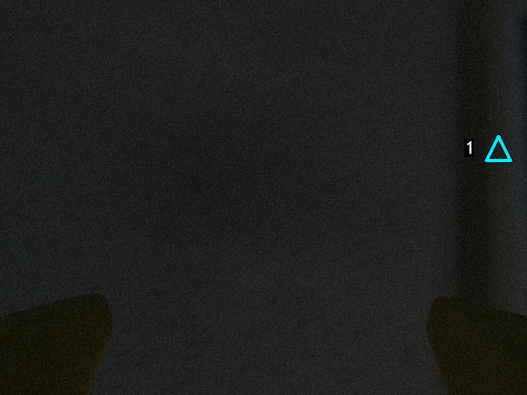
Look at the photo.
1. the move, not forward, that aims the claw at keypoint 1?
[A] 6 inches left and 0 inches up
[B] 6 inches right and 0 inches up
B
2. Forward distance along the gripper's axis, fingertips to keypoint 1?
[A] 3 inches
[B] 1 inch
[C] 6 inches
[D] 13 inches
C
